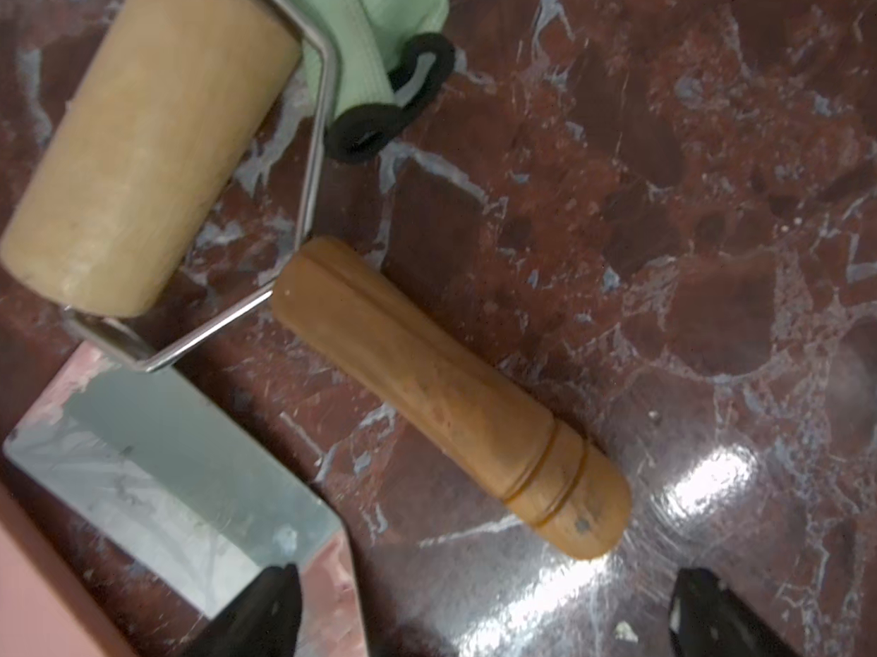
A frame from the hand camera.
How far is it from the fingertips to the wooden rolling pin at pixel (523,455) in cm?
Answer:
I estimate 4.0 centimetres.
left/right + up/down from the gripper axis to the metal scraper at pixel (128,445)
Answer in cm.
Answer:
It's 12.0 centimetres left and 2.0 centimetres down.
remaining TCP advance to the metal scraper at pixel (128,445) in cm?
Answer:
About 6.1 centimetres.
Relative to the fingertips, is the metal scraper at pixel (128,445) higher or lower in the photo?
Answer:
In the photo, the metal scraper at pixel (128,445) appears higher than the fingertips.
